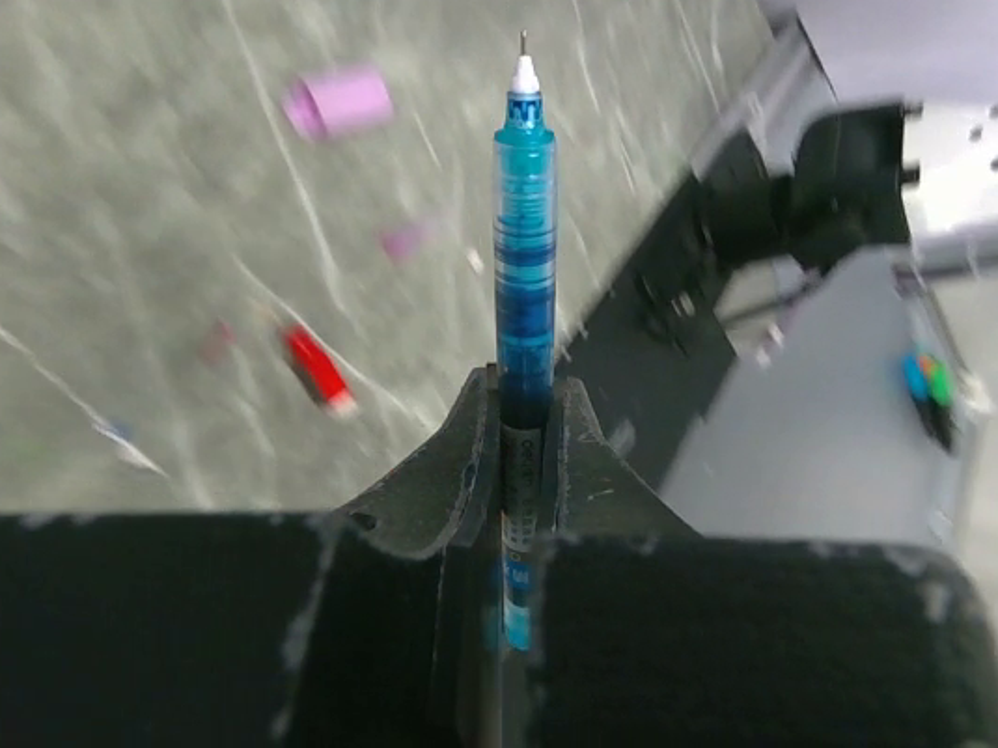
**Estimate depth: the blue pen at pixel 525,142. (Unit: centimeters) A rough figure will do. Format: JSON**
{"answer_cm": 10}

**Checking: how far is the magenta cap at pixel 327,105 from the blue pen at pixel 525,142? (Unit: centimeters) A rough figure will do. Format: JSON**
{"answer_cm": 24}

